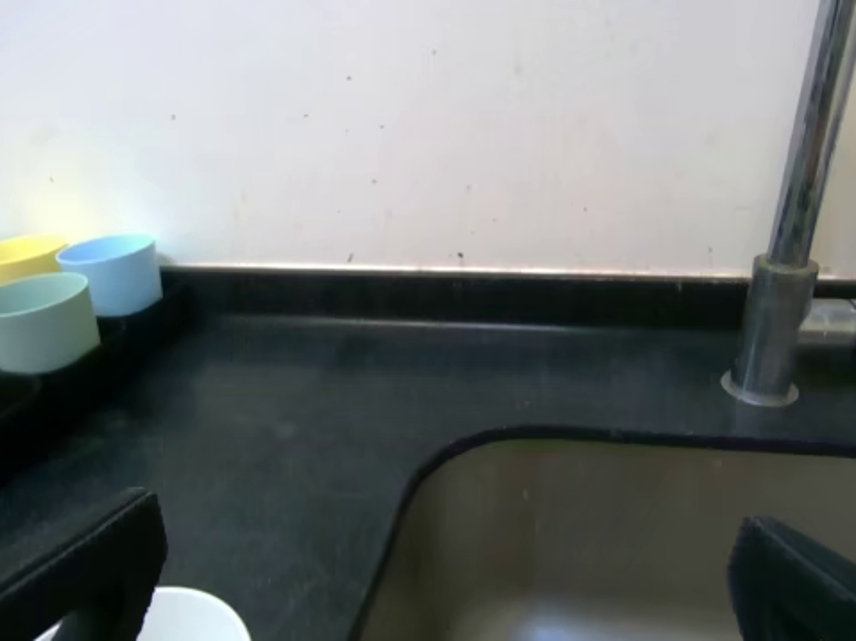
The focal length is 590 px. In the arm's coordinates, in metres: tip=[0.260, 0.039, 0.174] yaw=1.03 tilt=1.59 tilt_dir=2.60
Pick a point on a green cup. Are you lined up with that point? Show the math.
Green cup: at (29, 316)
Where the gripper would land, going straight down: below the image
Offset right in the image: about -0.301 m
Offset up in the image: about 0.281 m
Image right, in the arm's axes = (cos(yaw), sin(yaw)) = (cos(1.03), sin(1.03)) = (0.515, 0.857)
Image up, in the arm's axes = (-sin(yaw), cos(yaw)) = (-0.857, 0.515)
Move = offset right * image right + offset up * image up = -0.301 * (0.515, 0.857) + 0.281 * (-0.857, 0.515) = (-0.396, -0.113) m
Goal = tip + move = (0.260, 0.039) + (-0.396, -0.113) = (-0.136, -0.074) m
Length of the move = sqrt((-0.396)^2 + (-0.113)^2) = 0.412 m
Lined up (within 0.02 m)? 0.412 >= 0.02, so no
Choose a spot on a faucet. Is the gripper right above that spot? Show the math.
Faucet: at (790, 321)
Where the gripper would land, going straight down: below the image
Offset right in the image: about 0.209 m
Offset up in the image: about 0.268 m
Image right, in the arm's axes = (cos(yaw), sin(yaw)) = (cos(1.03), sin(1.03)) = (0.515, 0.857)
Image up, in the arm's axes = (-sin(yaw), cos(yaw)) = (-0.857, 0.515)
Move = offset right * image right + offset up * image up = 0.209 * (0.515, 0.857) + 0.268 * (-0.857, 0.515) = (-0.122, 0.317) m
Goal = tip + move = (0.260, 0.039) + (-0.122, 0.317) = (0.138, 0.356) m
Length of the move = sqrt((-0.122)^2 + 0.317^2) = 0.340 m
Lined up (within 0.02 m)? 0.340 >= 0.02, so no
